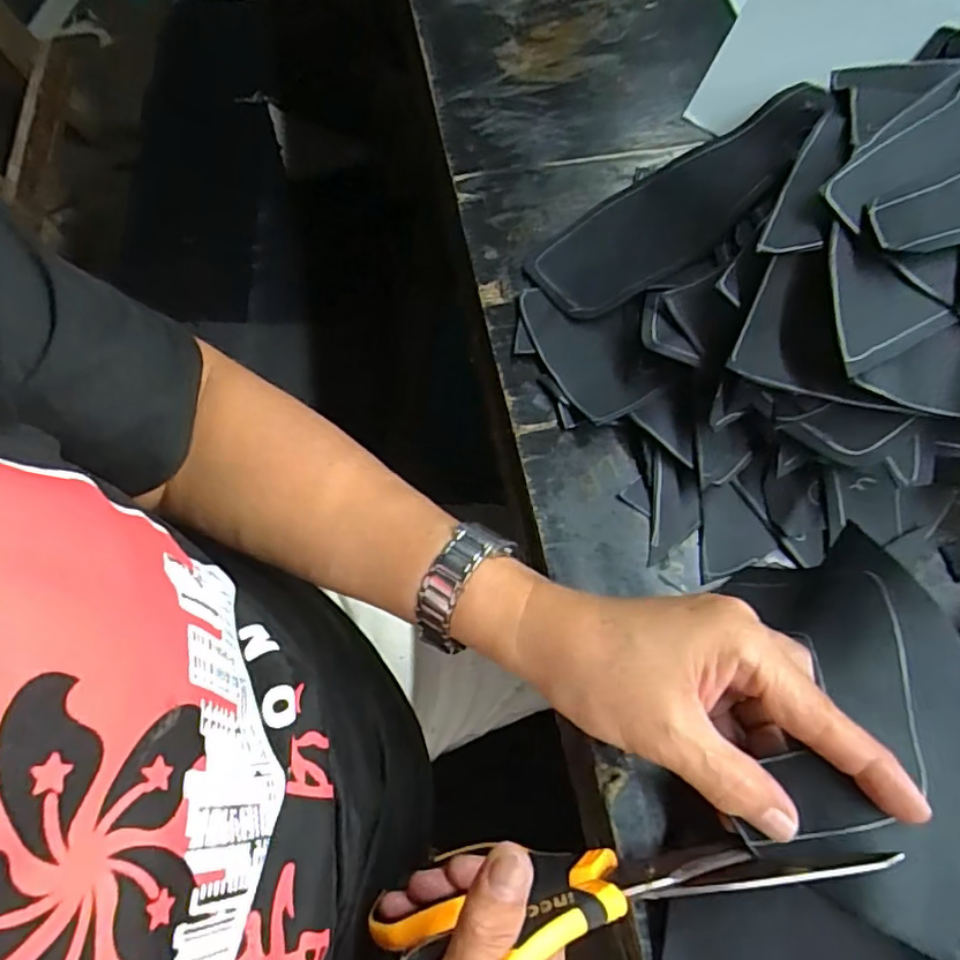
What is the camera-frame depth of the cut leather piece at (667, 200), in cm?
37.5
